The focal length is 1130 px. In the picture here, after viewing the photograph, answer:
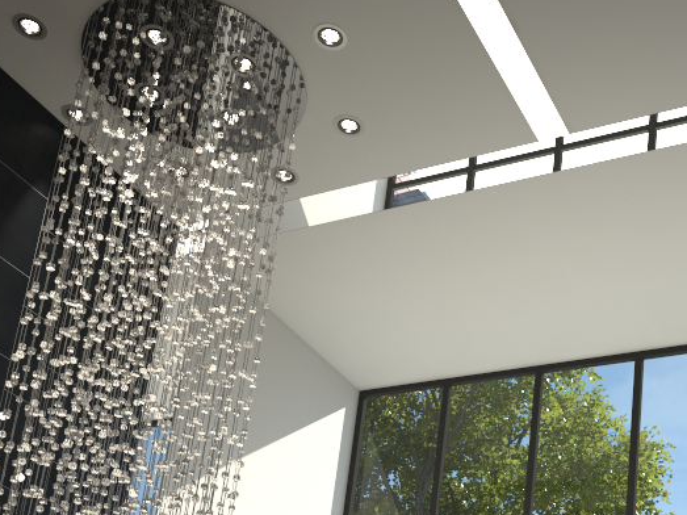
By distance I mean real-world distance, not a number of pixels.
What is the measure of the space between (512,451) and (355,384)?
5.70 ft

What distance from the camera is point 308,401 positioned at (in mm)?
9729

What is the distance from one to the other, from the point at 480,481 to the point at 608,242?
240cm

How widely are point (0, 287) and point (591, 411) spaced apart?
15.1 ft

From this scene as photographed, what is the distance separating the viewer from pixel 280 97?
7.34m

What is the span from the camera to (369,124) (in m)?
7.47

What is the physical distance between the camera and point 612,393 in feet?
30.0

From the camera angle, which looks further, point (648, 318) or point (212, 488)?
point (648, 318)

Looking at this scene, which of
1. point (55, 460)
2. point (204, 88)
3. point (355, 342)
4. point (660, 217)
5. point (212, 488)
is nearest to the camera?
point (212, 488)

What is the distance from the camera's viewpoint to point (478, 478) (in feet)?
30.7

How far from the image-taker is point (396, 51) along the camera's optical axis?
6.93 metres

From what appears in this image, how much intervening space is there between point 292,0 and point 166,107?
0.95 metres

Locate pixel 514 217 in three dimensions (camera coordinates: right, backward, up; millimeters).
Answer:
(1154, -8007, 266)

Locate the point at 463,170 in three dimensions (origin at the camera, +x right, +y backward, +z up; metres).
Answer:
(0.77, -7.69, 0.54)

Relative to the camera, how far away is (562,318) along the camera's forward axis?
8.97 meters

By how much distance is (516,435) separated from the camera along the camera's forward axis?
9396 mm

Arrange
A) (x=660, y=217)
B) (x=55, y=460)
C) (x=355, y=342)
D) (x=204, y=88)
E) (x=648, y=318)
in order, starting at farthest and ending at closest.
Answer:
(x=355, y=342) > (x=648, y=318) > (x=660, y=217) > (x=55, y=460) > (x=204, y=88)

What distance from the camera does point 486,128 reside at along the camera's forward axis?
7.32m

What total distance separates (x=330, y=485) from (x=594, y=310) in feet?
8.96

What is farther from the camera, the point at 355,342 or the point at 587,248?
the point at 355,342

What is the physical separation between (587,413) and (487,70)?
3343 mm

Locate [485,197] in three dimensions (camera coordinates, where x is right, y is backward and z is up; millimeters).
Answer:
(940, -7880, 381)

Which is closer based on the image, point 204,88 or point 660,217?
point 204,88
